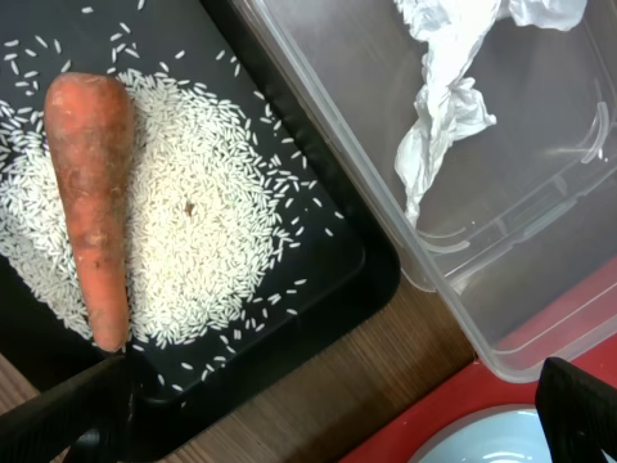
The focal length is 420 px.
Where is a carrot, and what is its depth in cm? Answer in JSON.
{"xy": [88, 107], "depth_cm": 18.4}
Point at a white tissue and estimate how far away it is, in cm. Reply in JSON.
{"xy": [450, 23], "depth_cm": 20.3}
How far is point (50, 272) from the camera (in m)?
0.230
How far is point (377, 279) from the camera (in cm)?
25.6
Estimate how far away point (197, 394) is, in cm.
25.4
